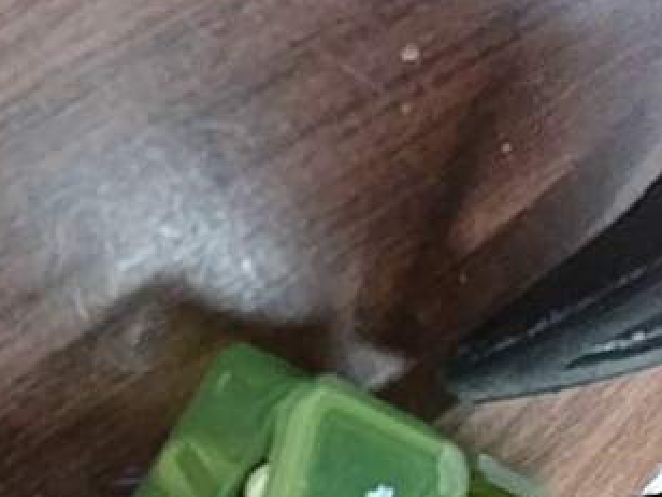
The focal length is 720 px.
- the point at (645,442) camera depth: 15.3 cm
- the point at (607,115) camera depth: 12.3 cm
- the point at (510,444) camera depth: 12.8 cm
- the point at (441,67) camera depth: 10.3 cm
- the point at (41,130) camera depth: 7.8 cm
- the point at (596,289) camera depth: 8.4 cm
